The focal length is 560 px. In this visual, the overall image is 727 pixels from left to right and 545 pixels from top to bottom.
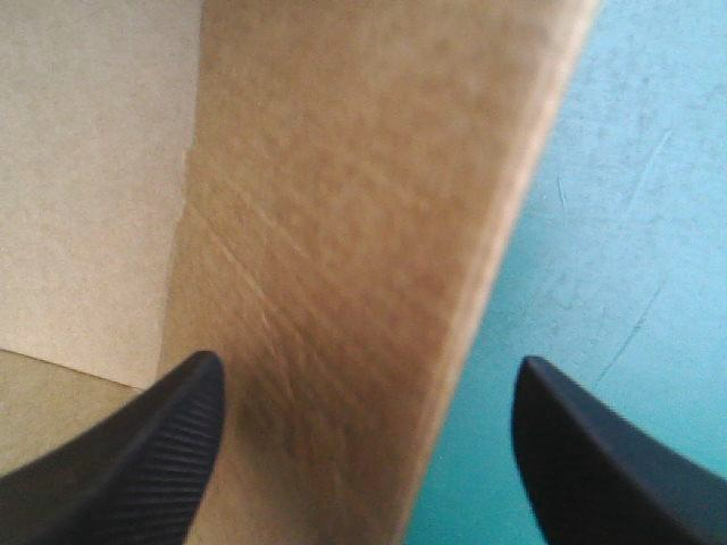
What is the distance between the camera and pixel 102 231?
0.704 feet

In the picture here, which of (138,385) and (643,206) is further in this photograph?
(138,385)

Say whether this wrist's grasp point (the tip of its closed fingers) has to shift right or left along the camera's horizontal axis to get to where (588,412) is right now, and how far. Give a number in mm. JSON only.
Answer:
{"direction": "right", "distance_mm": 36}

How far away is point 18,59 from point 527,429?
21.0 cm

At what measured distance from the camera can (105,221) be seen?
0.21m

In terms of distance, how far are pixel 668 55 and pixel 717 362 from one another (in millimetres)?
105

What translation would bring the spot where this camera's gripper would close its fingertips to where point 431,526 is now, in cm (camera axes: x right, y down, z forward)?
(2.6, 7.8, 10.1)

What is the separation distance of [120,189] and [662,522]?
0.649 ft

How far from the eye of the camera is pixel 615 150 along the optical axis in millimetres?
185

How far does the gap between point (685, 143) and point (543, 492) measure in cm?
13.0

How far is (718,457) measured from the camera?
20.1cm

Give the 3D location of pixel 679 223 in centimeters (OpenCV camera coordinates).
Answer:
(10.5, -0.8, 18.7)

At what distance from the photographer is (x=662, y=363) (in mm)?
197

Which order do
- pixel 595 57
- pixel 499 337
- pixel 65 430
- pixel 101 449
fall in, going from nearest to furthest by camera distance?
1. pixel 101 449
2. pixel 595 57
3. pixel 499 337
4. pixel 65 430

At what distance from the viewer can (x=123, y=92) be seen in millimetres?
202

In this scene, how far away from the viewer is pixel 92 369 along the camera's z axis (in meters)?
0.23

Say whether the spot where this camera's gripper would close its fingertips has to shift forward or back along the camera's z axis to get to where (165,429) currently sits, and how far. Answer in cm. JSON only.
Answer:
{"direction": "back", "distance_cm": 3.1}

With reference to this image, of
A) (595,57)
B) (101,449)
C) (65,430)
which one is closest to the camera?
(101,449)

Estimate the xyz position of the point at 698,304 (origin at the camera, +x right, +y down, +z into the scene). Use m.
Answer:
(0.113, 0.020, 0.191)

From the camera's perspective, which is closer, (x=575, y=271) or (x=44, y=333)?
(x=575, y=271)

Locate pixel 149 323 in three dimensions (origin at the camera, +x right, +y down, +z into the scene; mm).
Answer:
(-83, 30, 221)

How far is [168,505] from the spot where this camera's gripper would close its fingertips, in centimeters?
4.5

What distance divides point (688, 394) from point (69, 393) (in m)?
0.24

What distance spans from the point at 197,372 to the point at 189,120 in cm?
12.0

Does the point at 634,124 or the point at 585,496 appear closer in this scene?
the point at 585,496

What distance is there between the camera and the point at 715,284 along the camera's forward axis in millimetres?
189

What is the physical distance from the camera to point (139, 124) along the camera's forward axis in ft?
0.67
